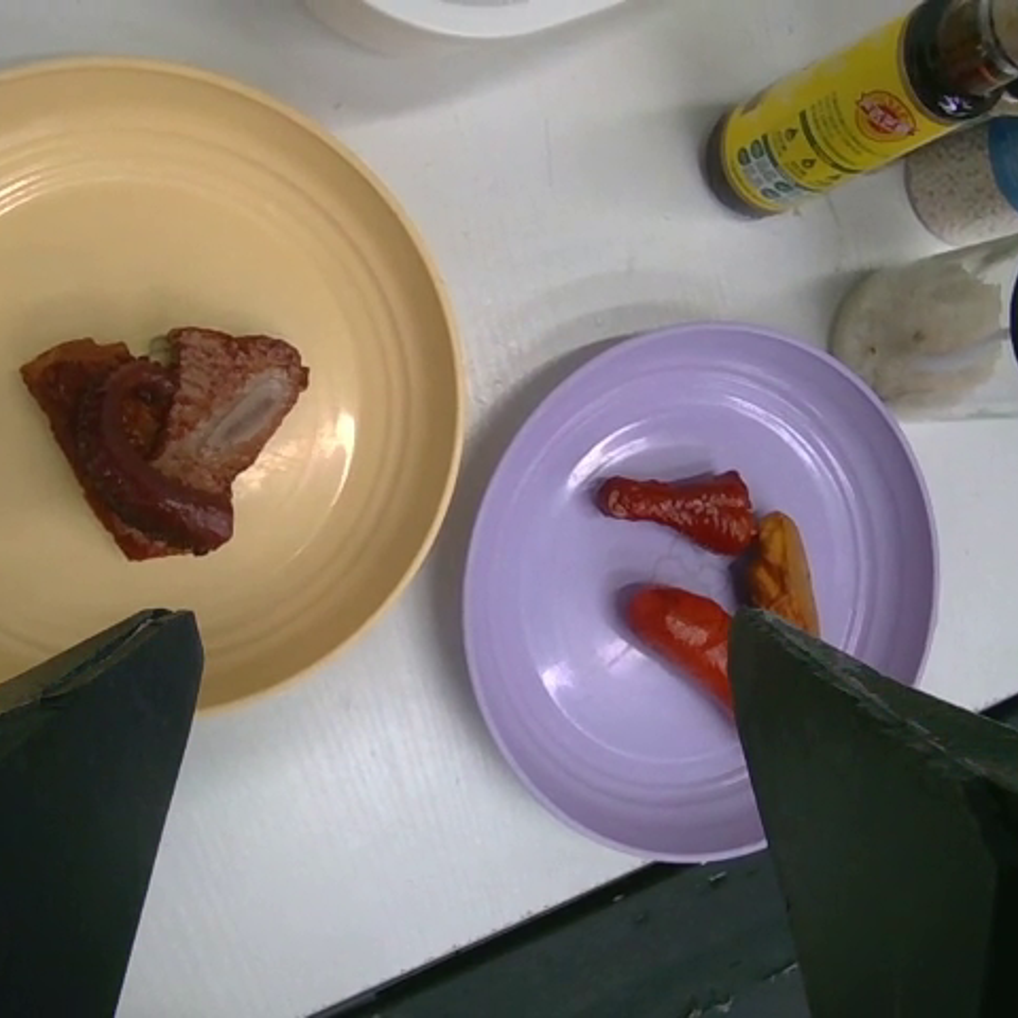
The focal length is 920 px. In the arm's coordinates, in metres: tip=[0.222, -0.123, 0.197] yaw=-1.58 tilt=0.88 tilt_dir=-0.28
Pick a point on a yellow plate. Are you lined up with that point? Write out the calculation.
Yellow plate: pixel (102, 200)
Spot straight below the gripper: (311, 555)
Offset right in the picture ≈ -0.066 m
Offset up in the picture ≈ 0.113 m
Picture right, in the arm's axes = (cos(yaw), sin(yaw)) = (cos(-1.58), sin(-1.58)) = (-0.009, -1.000)
Picture up, in the arm's axes = (-sin(yaw), cos(yaw)) = (1.000, -0.009)
Move = offset right × picture right + offset up × picture up = -0.066 × (-0.009, -1.000) + 0.113 × (1.000, -0.009) = (0.114, 0.065) m
Goal = tip + move = (0.222, -0.123) + (0.114, 0.065) = (0.336, -0.058) m
Distance to move = √(0.114² + 0.065²) = 0.131 m
Lined up (within 0.02 m)? 0.131 ≥ 0.02, so no
